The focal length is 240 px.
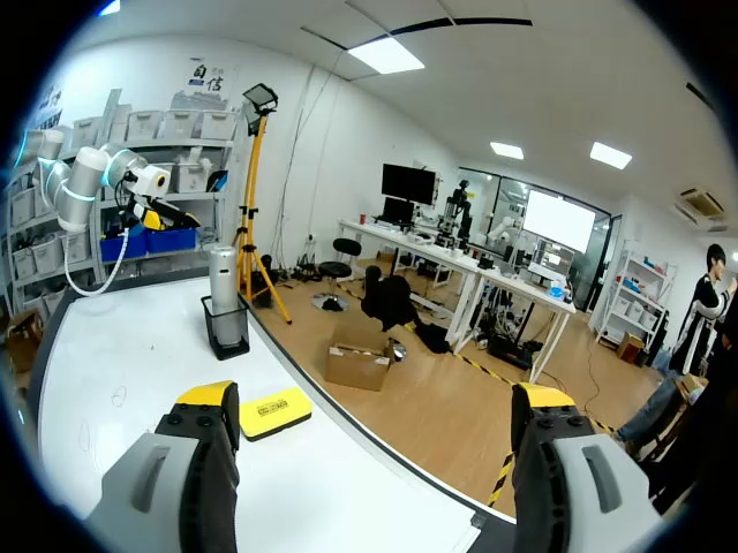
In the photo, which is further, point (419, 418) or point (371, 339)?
point (371, 339)

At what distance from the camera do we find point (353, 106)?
265.1 cm

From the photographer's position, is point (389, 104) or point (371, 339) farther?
point (389, 104)

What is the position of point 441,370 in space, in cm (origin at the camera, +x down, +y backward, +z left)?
(65.9, -168.6, -48.9)

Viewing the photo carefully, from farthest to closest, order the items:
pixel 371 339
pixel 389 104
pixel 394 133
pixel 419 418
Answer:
pixel 394 133, pixel 389 104, pixel 371 339, pixel 419 418

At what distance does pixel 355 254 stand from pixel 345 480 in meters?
2.152

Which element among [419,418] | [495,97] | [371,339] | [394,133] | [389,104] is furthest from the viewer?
[394,133]

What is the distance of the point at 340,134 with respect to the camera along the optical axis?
2714 millimetres

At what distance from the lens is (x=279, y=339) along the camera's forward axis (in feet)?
5.419

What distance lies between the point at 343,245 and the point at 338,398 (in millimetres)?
1421

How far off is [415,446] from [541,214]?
6.180 ft

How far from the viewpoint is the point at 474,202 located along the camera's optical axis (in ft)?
17.648

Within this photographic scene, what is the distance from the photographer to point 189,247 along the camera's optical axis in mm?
1465

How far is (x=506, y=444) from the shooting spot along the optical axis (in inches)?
40.82

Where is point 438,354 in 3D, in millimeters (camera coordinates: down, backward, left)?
(590, -1882, -518)

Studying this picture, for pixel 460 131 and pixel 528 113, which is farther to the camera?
pixel 460 131

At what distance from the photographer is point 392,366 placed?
5.371 ft

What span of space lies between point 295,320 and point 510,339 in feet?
7.080

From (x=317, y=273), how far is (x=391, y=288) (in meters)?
1.556

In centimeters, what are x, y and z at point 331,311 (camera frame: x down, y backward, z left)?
(27.3, -221.5, 40.6)

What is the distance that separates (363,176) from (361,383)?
285.8cm

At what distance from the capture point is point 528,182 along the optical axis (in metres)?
4.421

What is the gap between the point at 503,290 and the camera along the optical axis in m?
2.599
